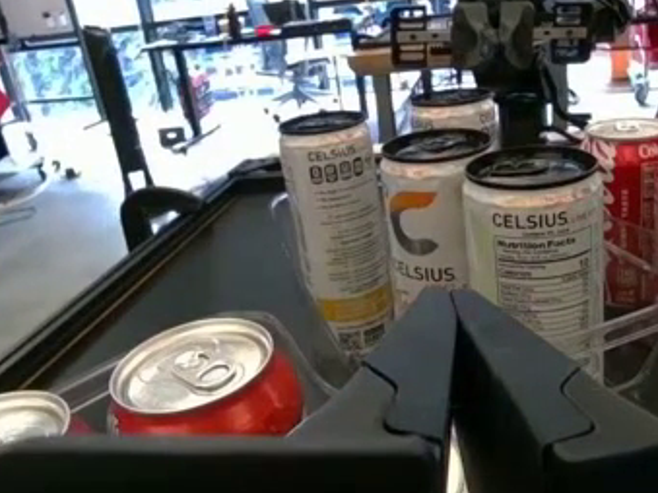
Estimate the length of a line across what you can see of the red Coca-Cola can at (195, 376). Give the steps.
Real size ~ 6.8 cm
Edge pixels: (113, 376), (296, 376)
Size in the image = 296 - 113 = 183 px
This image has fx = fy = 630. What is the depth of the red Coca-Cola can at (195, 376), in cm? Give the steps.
Depth = focal length * real size / size in the image = 630 * 6.8 / 183 = 23.4 cm
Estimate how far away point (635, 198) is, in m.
0.394
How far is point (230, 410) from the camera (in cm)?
23.0
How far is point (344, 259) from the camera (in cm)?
41.0
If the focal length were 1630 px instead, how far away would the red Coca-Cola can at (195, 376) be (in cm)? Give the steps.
Depth = focal length * real size / size in the image = 1630 * 6.8 / 183 = 60.6 cm
